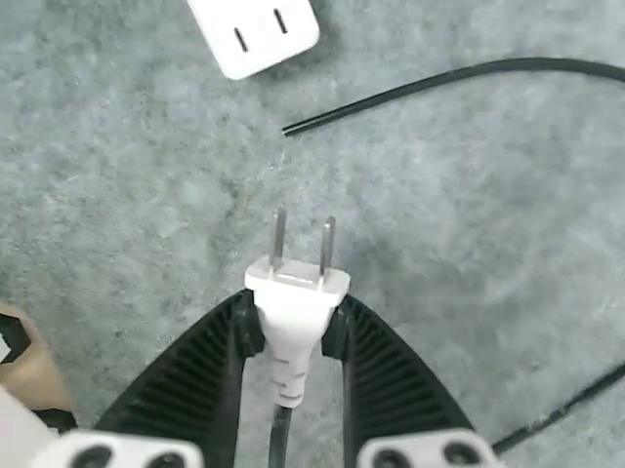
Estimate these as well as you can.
what is distance of the spot at pixel <399, 386> to the camera about 3.6 in
Give an estimate of the distance between the spot at pixel <33, 261> and the spot at pixel <437, 20>. about 6.7 in
If you measured from the camera, would the spot at pixel <437, 20> or the spot at pixel <33, 261> be closer? the spot at pixel <437, 20>
I'd like to know which is nearer the camera: the spot at pixel <417, 90> or the spot at pixel <418, 389>. the spot at pixel <418, 389>
